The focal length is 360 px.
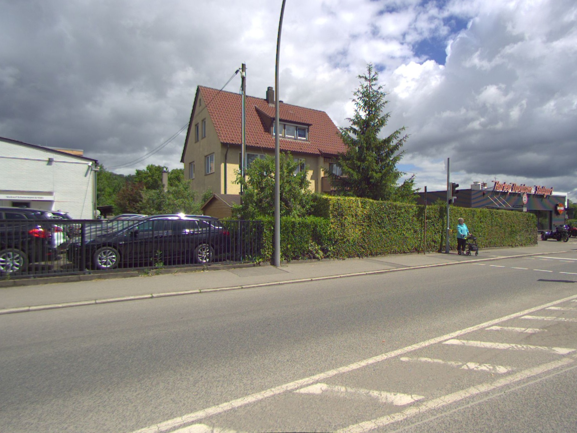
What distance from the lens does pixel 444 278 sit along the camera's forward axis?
908cm

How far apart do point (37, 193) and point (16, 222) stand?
19.2 meters

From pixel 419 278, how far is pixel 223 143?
17889 millimetres

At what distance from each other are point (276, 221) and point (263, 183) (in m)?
2.76

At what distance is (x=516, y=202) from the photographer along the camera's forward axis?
2264 centimetres

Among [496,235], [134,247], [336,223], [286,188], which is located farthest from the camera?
[496,235]

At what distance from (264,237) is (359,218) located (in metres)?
4.05

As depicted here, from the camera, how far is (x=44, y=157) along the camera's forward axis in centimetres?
2548

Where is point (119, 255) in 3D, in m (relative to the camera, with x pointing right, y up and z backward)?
(-4.34, -0.96, -9.30)

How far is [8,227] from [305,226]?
7830mm

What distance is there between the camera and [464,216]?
56.9 ft

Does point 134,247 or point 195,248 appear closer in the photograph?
point 134,247

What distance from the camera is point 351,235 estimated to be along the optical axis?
1317 cm

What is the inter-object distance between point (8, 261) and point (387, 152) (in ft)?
52.5

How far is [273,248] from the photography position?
36.7 feet

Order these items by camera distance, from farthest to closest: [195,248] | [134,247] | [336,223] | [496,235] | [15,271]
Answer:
[496,235]
[336,223]
[195,248]
[134,247]
[15,271]

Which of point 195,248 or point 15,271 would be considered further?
point 195,248

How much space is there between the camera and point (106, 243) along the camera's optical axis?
32.9 feet

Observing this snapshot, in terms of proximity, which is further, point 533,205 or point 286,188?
point 533,205

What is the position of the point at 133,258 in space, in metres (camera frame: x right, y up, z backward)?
(-4.33, -1.13, -10.14)

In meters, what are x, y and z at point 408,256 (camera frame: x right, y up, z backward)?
(4.63, -1.49, -13.48)

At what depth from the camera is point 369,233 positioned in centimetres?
1371

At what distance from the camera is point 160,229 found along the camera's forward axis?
980 centimetres
